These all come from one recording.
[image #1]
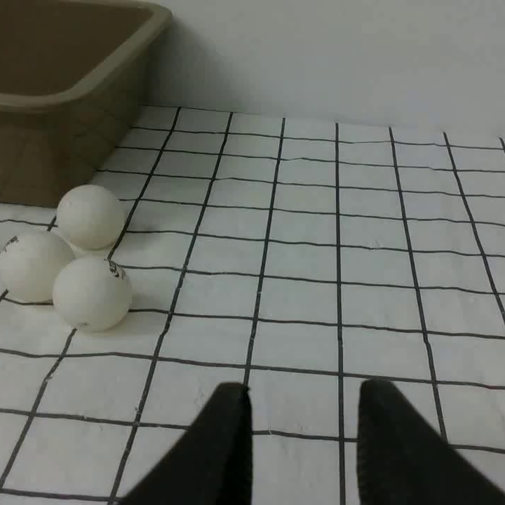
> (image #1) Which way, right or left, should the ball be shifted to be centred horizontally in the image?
Right
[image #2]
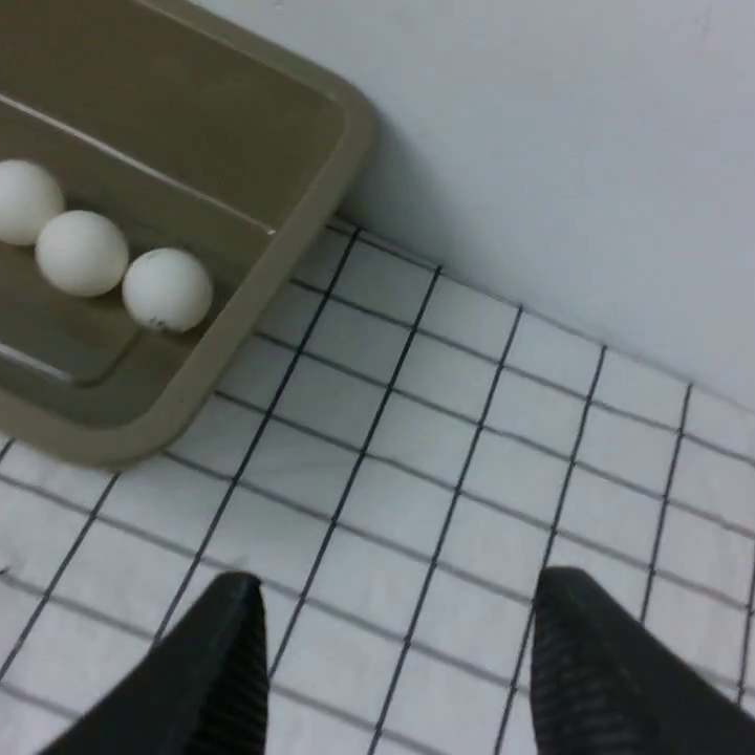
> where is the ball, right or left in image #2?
Left
